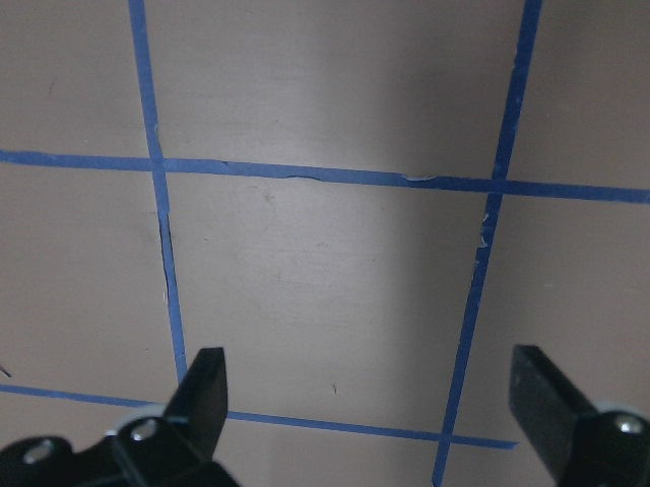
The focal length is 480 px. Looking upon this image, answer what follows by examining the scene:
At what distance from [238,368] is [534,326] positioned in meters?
0.247

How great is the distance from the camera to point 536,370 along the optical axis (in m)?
0.125

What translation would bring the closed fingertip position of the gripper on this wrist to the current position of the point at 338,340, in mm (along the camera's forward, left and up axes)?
(230, 7, -42)

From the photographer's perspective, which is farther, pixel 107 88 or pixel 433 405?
pixel 433 405

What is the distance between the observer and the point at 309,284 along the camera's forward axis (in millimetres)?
370

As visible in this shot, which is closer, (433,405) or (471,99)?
(471,99)

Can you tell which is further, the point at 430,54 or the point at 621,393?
the point at 621,393

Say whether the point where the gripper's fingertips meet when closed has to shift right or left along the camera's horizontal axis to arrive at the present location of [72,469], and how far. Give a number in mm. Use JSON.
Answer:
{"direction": "left", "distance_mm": 63}

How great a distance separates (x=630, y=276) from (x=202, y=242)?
0.315 metres

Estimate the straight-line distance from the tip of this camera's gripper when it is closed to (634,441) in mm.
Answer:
82

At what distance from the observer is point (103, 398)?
1.465 ft

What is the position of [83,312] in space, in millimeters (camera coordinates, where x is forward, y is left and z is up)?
(406, 213, -61)

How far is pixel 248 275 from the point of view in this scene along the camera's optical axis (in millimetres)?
372

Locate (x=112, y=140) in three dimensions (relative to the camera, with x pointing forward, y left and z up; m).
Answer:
(0.337, 0.157, 0.072)

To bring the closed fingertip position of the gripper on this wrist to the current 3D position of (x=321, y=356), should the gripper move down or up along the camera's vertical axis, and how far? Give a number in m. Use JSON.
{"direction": "down", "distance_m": 0.058}

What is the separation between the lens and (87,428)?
466 millimetres

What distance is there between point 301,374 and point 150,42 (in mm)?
279

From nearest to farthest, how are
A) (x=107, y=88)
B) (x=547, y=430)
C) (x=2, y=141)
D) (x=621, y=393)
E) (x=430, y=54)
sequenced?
(x=547, y=430), (x=430, y=54), (x=107, y=88), (x=2, y=141), (x=621, y=393)

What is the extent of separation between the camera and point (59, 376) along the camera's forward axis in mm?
441

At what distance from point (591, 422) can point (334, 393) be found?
328 millimetres

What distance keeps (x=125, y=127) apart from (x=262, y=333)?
0.189 meters

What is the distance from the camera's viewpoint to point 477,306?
0.363m

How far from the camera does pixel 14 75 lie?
1.065 ft

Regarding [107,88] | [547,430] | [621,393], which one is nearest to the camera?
[547,430]

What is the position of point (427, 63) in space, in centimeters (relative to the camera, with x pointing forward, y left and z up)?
(29.4, -5.8, 11.1)

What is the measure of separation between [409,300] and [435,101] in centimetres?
14.9

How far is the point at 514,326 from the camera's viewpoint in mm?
366
